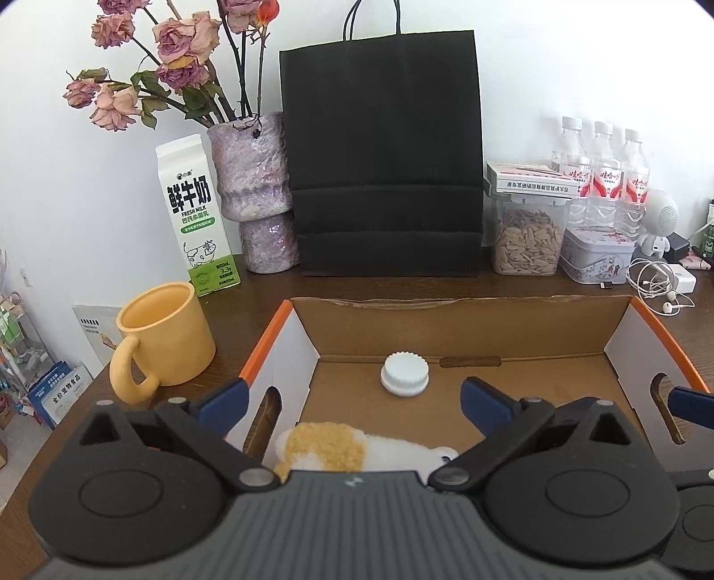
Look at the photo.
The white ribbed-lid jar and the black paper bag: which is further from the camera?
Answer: black paper bag
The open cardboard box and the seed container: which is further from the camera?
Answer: seed container
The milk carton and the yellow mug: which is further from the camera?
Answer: milk carton
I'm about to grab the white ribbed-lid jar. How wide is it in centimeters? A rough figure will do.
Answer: 4
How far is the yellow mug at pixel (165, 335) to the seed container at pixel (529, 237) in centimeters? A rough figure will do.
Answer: 44
